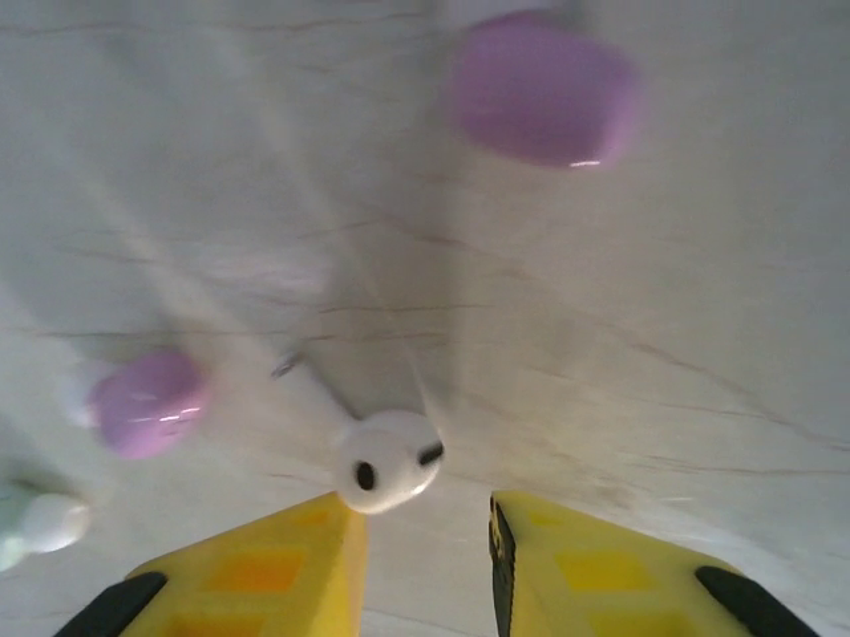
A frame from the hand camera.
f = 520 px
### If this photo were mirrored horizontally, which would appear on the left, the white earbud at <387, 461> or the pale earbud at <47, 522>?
The white earbud.

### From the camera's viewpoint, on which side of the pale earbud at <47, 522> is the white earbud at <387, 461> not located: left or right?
Left.

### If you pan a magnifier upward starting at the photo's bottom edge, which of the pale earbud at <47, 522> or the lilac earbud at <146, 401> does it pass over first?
The pale earbud.

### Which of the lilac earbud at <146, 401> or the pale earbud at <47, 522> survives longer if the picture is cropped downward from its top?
The pale earbud.

